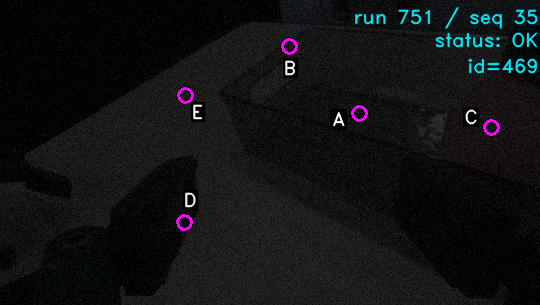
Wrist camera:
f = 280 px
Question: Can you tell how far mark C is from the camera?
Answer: 135 mm

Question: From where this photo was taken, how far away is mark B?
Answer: 314 mm

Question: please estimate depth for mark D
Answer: 85 mm

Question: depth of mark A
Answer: 315 mm

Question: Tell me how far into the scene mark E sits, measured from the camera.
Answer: 444 mm

